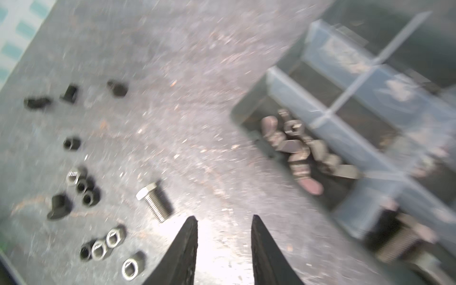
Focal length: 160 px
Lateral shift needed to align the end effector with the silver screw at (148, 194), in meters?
I'd say 0.100 meters to the left.
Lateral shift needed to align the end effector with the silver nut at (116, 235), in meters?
I'd say 0.153 meters to the left.
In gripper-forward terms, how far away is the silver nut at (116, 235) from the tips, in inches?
About 3.4 inches.
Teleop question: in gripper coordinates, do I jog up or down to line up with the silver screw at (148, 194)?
Move down.
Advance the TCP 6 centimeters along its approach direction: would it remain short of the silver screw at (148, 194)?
Yes
